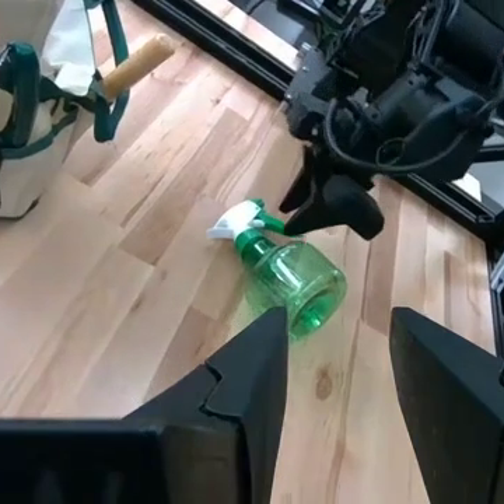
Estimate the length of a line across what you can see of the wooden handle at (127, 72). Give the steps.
True span: about 6.3 cm
Endpoints: (103, 92), (170, 39)
Span in pixels = sqrt((170 - 103)^2 + (92 - 39)^2) = 85 px
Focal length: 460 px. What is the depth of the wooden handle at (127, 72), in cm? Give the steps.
Depth = focal length * true span / span in pixels = 460 * 6.3 / 85 = 34.1 cm
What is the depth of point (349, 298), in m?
0.538
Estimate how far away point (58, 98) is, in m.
0.309
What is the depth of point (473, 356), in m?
0.078
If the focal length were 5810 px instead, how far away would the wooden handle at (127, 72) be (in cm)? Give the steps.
Depth = focal length * true span / span in pixels = 5810 * 6.3 / 85 = 430.6 cm
